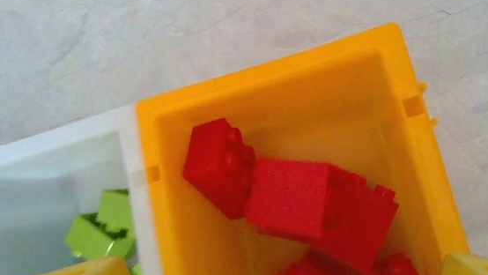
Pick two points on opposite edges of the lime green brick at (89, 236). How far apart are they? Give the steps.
Real span ≈ 3.8 cm
Edges: (65, 237), (124, 235)
Span in pixels = √((124 − 65)² + (237 − 235)²) = 59 px
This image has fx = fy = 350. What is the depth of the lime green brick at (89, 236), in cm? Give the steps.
Distance = focal length × real span ÷ span in pixels = 350 × 3.8 ÷ 59 = 22.5 cm
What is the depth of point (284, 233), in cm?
16.0
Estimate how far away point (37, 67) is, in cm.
27.5
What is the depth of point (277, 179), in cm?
16.0
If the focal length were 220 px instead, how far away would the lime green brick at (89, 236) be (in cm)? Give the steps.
Distance = focal length × real span ÷ span in pixels = 220 × 3.8 ÷ 59 = 14.2 cm
